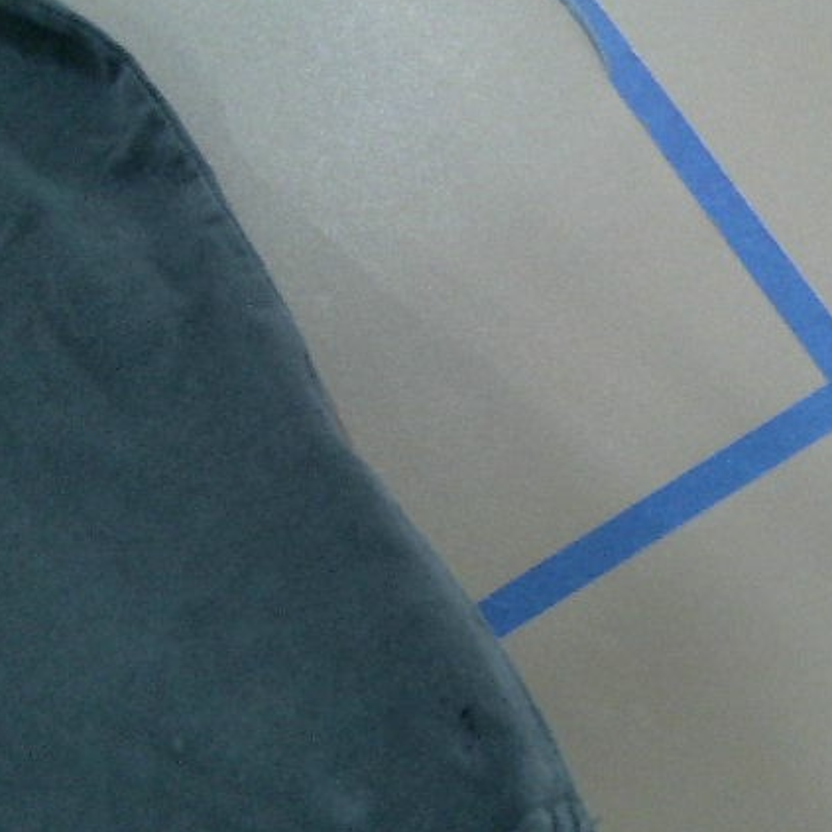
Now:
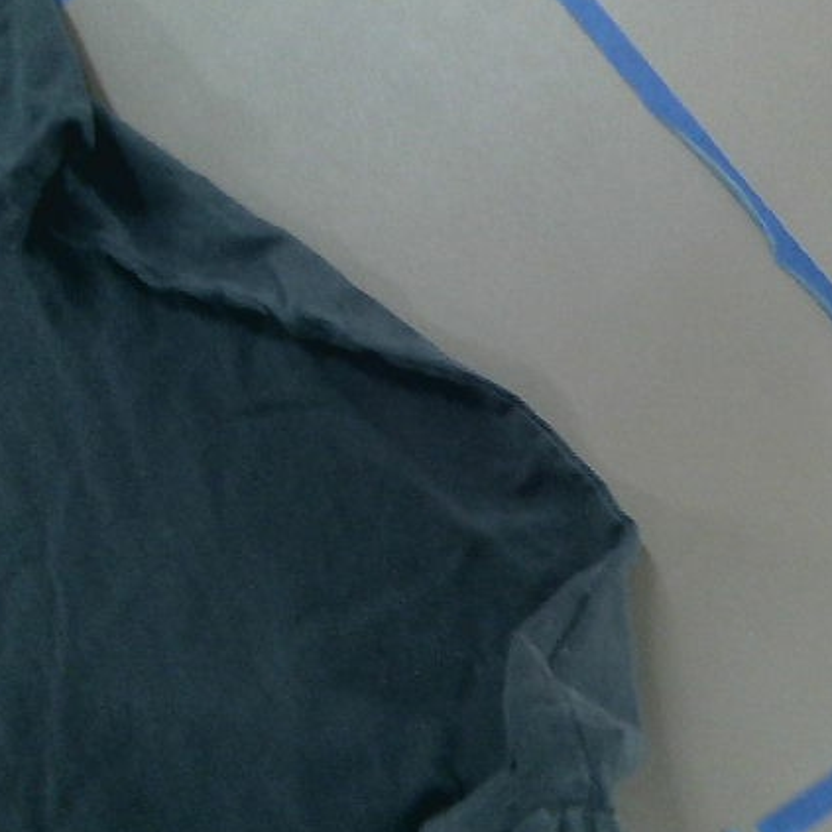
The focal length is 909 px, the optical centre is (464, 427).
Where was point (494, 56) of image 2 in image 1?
out of view
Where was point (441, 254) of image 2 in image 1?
out of view
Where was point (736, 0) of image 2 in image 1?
out of view
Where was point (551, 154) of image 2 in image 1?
out of view
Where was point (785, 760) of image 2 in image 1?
[472, 548]
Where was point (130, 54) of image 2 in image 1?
out of view
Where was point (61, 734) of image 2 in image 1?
out of view
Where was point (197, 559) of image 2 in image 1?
out of view
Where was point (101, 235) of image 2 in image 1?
out of view
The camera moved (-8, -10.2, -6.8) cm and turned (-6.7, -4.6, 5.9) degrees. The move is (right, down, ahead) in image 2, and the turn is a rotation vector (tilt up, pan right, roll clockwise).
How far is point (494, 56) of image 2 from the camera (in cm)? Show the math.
Same point in image 1: out of view, so can't triangulate
Estimated depth ~ 32.2 cm
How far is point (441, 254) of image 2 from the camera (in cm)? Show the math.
Same point in image 1: out of view, so can't triangulate
Estimated depth ~ 31.9 cm
